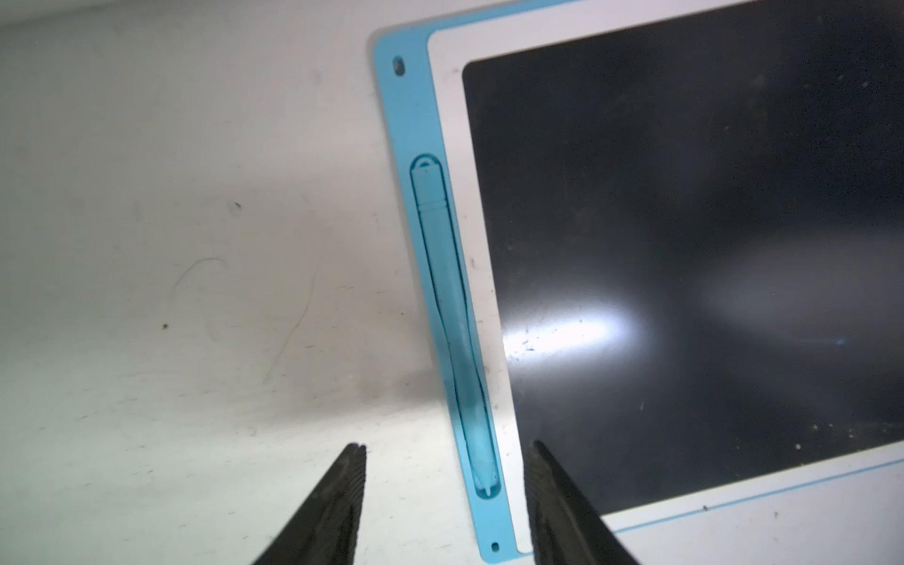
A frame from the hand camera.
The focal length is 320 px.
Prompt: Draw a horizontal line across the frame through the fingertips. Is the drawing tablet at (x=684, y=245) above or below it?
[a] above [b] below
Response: [a] above

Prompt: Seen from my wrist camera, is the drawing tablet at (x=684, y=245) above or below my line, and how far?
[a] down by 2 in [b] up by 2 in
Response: [b] up by 2 in

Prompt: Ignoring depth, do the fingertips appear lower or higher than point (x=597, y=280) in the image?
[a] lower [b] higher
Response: [a] lower

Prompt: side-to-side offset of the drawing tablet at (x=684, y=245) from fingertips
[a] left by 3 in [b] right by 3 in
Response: [b] right by 3 in

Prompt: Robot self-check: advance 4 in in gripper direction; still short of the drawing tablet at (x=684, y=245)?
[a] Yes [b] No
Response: [b] No

